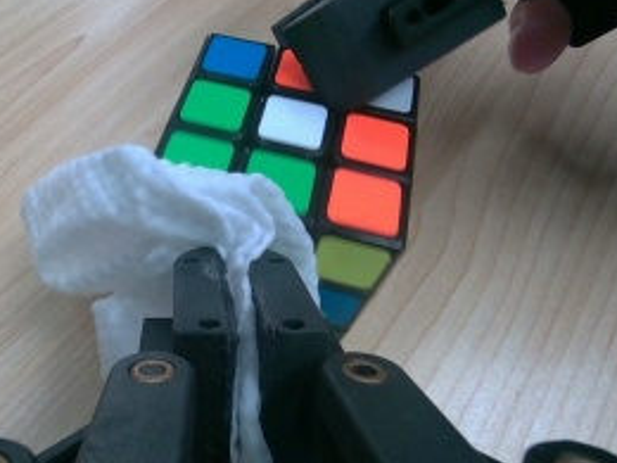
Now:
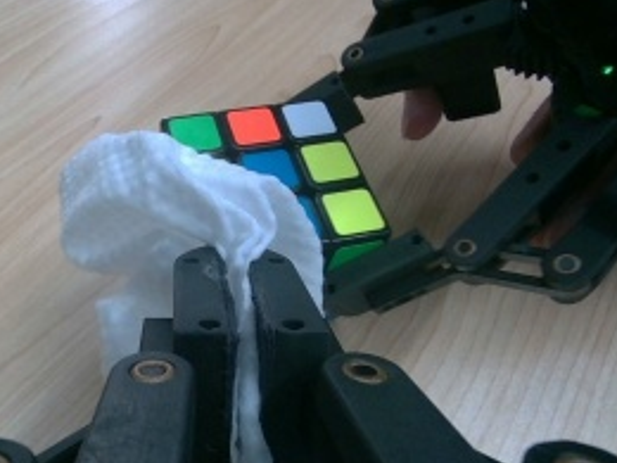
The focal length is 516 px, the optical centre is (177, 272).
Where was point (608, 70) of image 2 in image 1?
out of view
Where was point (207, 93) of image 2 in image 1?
[205, 9]
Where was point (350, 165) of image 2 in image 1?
moved
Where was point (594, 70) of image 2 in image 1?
out of view
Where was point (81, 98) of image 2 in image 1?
[62, 15]
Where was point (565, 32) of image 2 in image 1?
out of view
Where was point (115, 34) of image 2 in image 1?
out of view
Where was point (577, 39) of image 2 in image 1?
out of view
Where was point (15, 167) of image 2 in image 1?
out of view
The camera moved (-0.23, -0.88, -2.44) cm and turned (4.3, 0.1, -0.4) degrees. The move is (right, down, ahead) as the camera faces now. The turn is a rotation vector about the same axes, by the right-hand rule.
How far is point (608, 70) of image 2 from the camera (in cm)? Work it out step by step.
In image 1: out of view, so can't triangulate
Depth by eye ≈ 12.4 cm
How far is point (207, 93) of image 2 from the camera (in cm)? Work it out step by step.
In image 1: (205, 9)
Lens distortion: small
Without the rotation = (205, 9) rotated by (-4.3, -0.1, 0.4) degrees = (205, 56)
Disparity in y = 56 - 93 = -37 px
Pixels from centre = 56 - 272 = -216 px
Depth = (focal length * move down - pixels from centre * move ahead) / disparity = (516 * (-0.88) - (-216) * (-2.44)) / (-37) = (-454.08 - 527.04) / (-37) = -981.12 / (-37) = 26.5 cm
